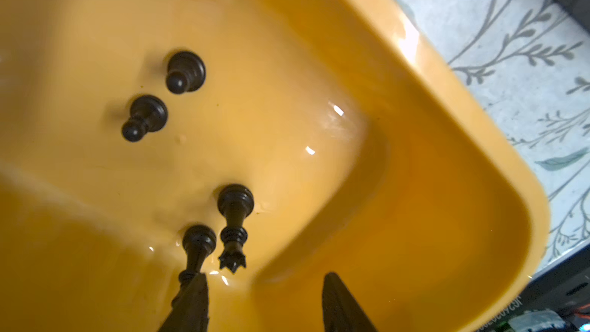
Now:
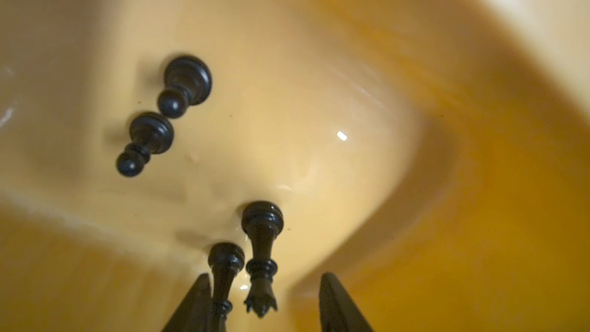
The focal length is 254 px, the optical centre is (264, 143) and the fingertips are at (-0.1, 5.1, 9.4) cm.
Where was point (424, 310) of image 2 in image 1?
[366, 278]
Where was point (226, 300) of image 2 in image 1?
[198, 272]
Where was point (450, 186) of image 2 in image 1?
[387, 177]
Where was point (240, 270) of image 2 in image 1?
[212, 249]
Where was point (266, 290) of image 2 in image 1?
[237, 250]
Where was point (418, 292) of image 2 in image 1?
[362, 265]
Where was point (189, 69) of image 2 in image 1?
[191, 61]
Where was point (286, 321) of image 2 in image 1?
[250, 307]
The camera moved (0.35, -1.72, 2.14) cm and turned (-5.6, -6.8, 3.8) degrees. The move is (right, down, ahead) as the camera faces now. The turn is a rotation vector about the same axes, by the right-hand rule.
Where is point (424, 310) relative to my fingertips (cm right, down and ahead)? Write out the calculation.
Same point in image 1: (366, 278)
Lens distortion: small
Corrected for the turn = (366, 278) rotated by (5.6, 6.8, -3.8) degrees = (405, 246)
Disparity in y = 246 − 310 = -64 px
Pixels from centre = 246 − 143 = 103 px
Depth = (focal length × move down − pixels from centre × move ahead) ÷ disparity = (254 × (-1.72) − 103 × 2.14) ÷ (-64) = (-436.88 − 220.42) ÷ (-64) = -657.3 ÷ (-64) = 10.3 cm
Right of the camera ≈ 6.5 cm
Down from the camera ≈ 6.3 cm
From the fingertips = (right, down, depth) − fingertips = (6.5, 6.3, 10.3) − (-0.1, 5.1, 9.4) = (6.6, 1.2, 0.9) cm
Is that point where the fingertips would close? no
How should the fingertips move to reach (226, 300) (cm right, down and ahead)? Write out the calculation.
Same point in image 1: (198, 272)
Lens distortion: small
Corrected for the turn = (198, 272) rotated by (5.6, 6.8, -3.8) degrees = (239, 243)
Disparity in y = 243 − 300 = -57 px
Pixels from centre = 243 − 143 = 100 px
Depth = (focal length × move down − pixels from centre × move ahead) ÷ disparity = (254 × (-1.72) − 100 × 2.14) ÷ (-57) = (-436.88 − 214) ÷ (-57) = -650.88 ÷ (-57) = 11.4 cm
Right of the camera ≈ -1.7 cm
Down from the camera ≈ 6.6 cm
From the fingertips = (right, down, depth) − fingertips = (-1.7, 6.6, 11.4) − (-0.1, 5.1, 9.4) = (-1.6, 1.5, 2.0) cm
Is that point where the fingertips would close? no
